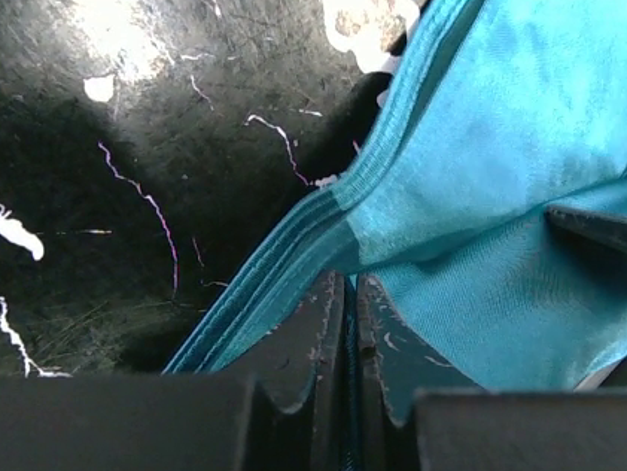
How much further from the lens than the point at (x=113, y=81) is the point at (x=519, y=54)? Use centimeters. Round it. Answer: 5cm.
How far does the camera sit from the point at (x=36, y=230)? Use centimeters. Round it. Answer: 12cm.
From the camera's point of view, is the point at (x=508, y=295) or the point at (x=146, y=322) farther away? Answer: The point at (x=508, y=295).
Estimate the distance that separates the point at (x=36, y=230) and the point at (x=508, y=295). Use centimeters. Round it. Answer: 12cm.
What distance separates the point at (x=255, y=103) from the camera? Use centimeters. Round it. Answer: 13cm.
